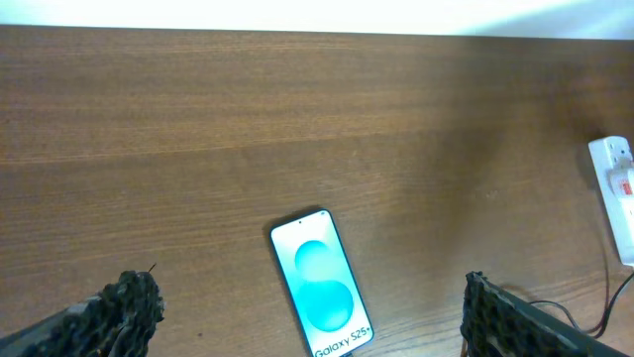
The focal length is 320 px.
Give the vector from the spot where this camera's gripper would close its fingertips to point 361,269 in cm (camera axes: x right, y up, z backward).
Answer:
(5.3, -7.4, -28.8)

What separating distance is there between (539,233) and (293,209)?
1.224ft

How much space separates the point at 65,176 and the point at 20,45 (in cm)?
14.4

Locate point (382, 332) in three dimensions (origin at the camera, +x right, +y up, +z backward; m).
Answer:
(0.077, -0.181, -0.377)

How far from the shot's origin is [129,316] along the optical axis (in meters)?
0.08

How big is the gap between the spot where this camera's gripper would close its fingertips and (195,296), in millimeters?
277

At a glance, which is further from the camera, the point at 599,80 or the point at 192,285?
the point at 599,80

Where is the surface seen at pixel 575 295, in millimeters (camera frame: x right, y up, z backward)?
(381, -171, -471)

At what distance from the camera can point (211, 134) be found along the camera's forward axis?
0.36 metres

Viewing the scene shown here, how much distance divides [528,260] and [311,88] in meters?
0.39

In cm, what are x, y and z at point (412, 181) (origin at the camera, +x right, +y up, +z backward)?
(12.6, -0.4, -42.7)

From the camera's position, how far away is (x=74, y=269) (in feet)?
0.99

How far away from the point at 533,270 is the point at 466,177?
0.17m

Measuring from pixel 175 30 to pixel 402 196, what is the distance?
0.34 meters

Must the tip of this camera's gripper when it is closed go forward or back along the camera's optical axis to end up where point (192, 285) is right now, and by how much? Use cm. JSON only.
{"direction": "forward", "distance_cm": 23.4}

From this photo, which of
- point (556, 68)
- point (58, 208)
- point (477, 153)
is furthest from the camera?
point (556, 68)

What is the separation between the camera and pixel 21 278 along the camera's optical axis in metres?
0.29

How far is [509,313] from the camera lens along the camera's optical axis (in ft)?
0.25

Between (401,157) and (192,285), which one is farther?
(401,157)

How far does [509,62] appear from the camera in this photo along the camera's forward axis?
0.52 meters

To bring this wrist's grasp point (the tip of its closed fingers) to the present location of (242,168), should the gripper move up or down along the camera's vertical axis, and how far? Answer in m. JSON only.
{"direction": "up", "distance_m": 0.046}

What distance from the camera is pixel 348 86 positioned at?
427 mm

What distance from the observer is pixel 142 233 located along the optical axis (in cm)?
32.5

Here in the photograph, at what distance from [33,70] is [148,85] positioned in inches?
4.19

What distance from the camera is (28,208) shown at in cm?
30.2

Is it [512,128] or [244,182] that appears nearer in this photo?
[244,182]

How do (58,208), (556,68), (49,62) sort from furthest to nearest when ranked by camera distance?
(556,68), (49,62), (58,208)
